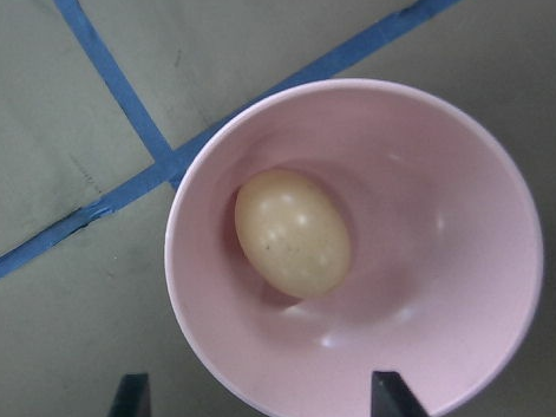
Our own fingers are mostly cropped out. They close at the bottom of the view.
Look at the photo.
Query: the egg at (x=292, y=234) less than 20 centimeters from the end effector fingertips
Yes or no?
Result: yes
